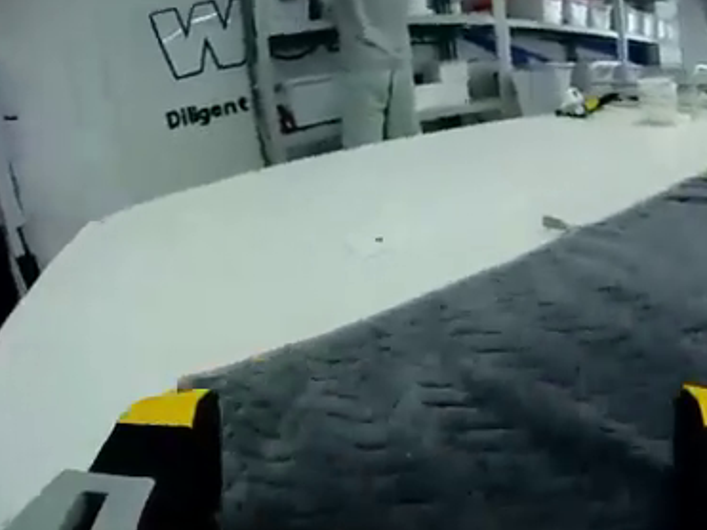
the white tabletop @ (x=284, y=260) distance from viewpoint	40.0 cm
depth reading for the spot at (x=326, y=96)	218.2 cm
viewer distance to the spot at (x=620, y=456)	12.2 cm
closer to viewer the woven herringbone texture @ (x=589, y=374) vs the spot at (x=302, y=20)	the woven herringbone texture @ (x=589, y=374)
the spot at (x=606, y=489) z distance from camera	11.2 cm
the spot at (x=498, y=101) observed depth	231.4 cm
the spot at (x=382, y=103) distance to camera	177.5 cm
camera range to the spot at (x=425, y=502)	13.4 cm
